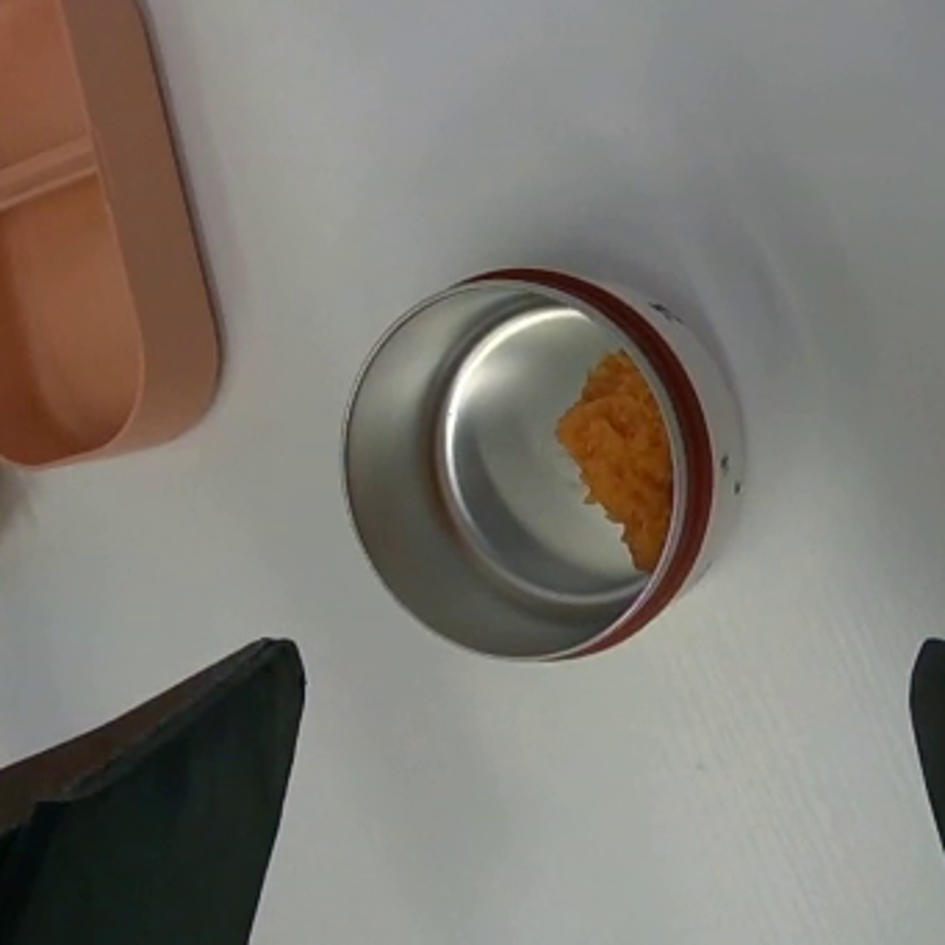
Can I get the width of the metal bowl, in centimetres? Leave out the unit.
11.6

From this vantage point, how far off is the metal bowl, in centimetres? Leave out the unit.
36.8

